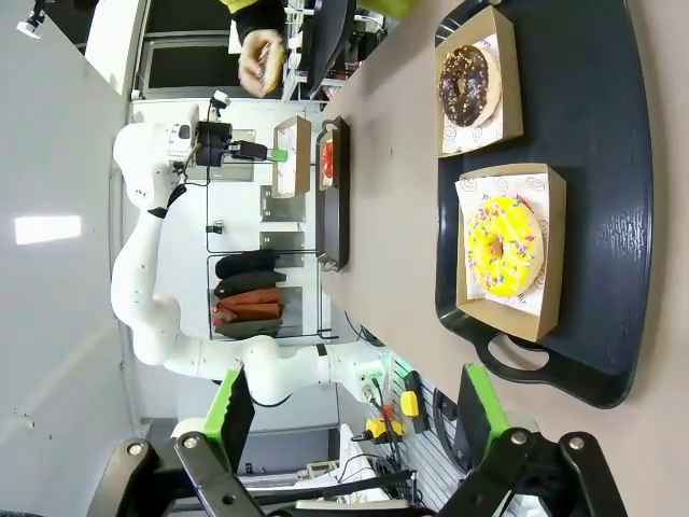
am i right that the point at (329, 167) is further from camera than the point at (437, 458)
True or false? -> true
What's the camera's distance to the point at (107, 371) (millimetres)? Number only. -> 3390
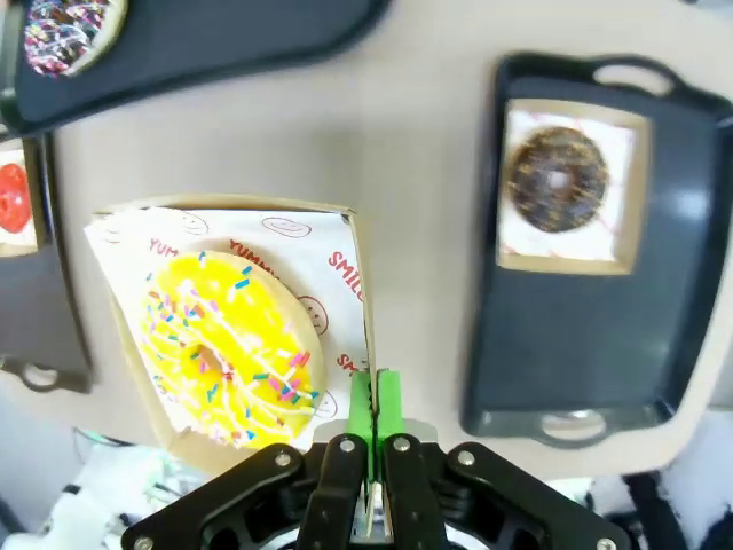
am i right that the point at (412, 33) is further from camera than the point at (675, 284)
True or false? -> false
What's the camera's distance to the point at (411, 101) (millimetres)? Number only. -> 341
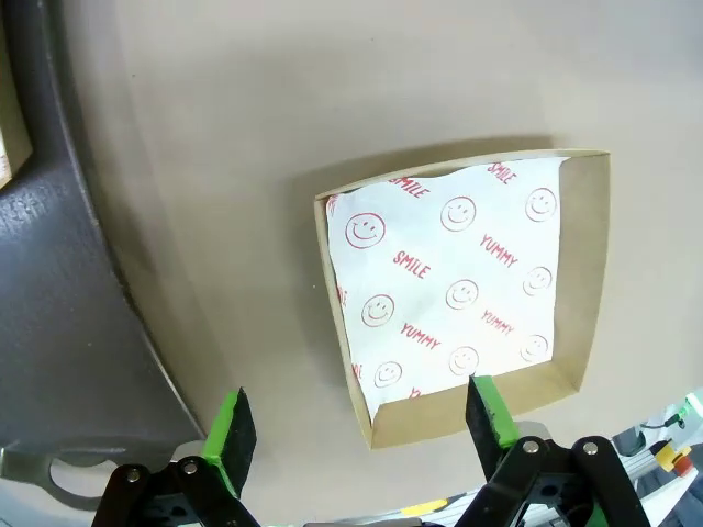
am i right that the point at (268, 78) is further from camera than the point at (476, 474)
True or false? -> false
What's the camera's distance to the point at (229, 203) (millimetres)? Number only. -> 169
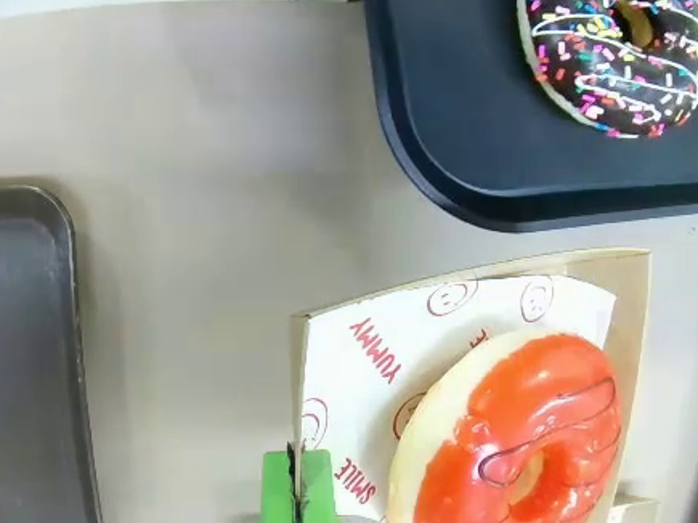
am i right that the point at (613, 361) is further from camera than the point at (60, 278)
True or false? -> false
What's the camera's distance to the point at (90, 199) (millimetres)? Number only. -> 304
